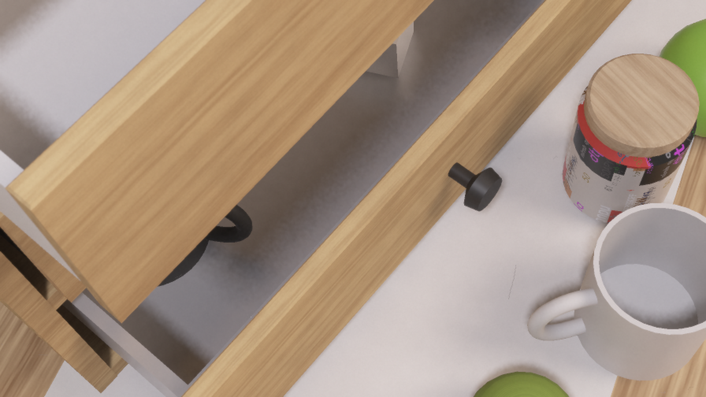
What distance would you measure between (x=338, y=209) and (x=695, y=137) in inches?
9.74

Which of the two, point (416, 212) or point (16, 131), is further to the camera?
point (416, 212)

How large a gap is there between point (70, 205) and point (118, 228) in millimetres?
33

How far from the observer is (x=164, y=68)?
1.059ft

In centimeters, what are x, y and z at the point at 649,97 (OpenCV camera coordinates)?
(17.1, -5.8, 59.5)

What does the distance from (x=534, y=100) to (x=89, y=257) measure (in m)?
0.404

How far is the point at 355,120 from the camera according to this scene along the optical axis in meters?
0.703

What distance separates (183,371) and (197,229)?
25.5 centimetres

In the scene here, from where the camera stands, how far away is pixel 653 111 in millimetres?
590

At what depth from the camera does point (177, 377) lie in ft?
1.793

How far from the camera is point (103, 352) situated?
2.113 ft

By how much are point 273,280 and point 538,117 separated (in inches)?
8.52

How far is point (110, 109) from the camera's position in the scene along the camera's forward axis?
0.317 m

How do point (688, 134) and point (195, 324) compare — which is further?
point (195, 324)

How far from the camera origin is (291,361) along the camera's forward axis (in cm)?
59.5

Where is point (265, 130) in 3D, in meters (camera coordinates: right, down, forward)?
(-0.033, -0.026, 0.395)

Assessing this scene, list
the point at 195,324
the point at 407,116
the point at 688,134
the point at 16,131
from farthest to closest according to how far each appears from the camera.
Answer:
the point at 407,116 → the point at 195,324 → the point at 688,134 → the point at 16,131

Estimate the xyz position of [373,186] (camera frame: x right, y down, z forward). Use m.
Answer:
(0.012, -0.007, 0.589)

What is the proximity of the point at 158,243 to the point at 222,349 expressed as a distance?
0.183 meters

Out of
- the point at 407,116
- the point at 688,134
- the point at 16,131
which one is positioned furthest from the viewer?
the point at 407,116

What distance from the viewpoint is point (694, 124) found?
1.987 feet

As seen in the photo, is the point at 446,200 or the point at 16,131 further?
the point at 446,200

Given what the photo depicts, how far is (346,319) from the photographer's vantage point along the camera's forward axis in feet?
2.074
